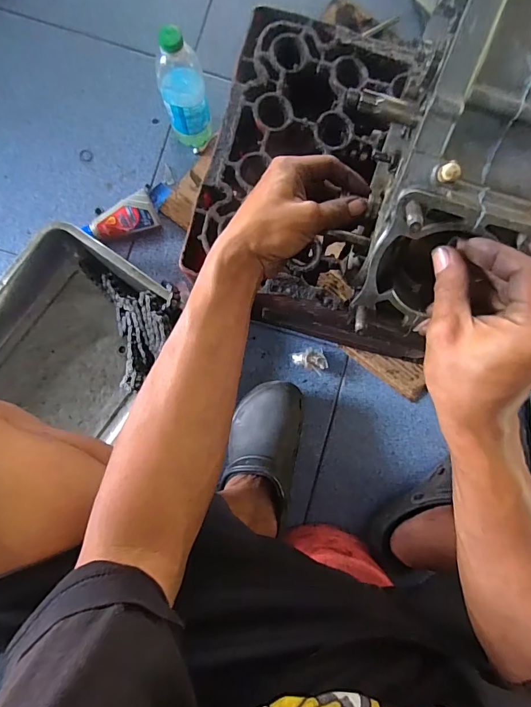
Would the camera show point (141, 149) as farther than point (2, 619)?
Yes

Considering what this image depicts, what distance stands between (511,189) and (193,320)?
0.25 metres

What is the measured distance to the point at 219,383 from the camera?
306 mm

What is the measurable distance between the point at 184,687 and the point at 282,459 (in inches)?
14.40

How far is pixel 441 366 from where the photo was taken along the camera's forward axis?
0.826 ft

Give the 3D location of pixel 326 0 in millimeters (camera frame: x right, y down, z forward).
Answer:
(109, -627, 704)

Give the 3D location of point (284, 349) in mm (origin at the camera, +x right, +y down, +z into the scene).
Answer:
(32, -7, 681)

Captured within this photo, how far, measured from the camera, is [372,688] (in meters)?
0.32

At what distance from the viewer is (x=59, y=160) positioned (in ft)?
2.26

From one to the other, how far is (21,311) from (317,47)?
1.834 feet

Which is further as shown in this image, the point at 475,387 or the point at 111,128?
the point at 111,128

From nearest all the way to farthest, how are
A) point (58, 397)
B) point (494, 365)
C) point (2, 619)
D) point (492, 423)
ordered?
1. point (494, 365)
2. point (492, 423)
3. point (2, 619)
4. point (58, 397)

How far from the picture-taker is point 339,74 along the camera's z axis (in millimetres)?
431

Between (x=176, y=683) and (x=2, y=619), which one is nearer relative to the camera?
(x=176, y=683)

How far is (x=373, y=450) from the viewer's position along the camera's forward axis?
682 millimetres

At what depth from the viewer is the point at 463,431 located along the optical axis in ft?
0.84

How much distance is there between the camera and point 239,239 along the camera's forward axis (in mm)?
305

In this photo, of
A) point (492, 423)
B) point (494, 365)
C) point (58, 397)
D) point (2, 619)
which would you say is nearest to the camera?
point (494, 365)

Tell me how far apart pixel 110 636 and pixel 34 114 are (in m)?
0.80

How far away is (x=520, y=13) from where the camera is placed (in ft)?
0.80

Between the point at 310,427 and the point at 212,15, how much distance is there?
0.74 meters

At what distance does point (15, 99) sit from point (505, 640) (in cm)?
96.5

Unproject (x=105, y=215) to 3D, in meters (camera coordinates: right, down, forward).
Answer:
(-0.256, -0.222, 0.655)
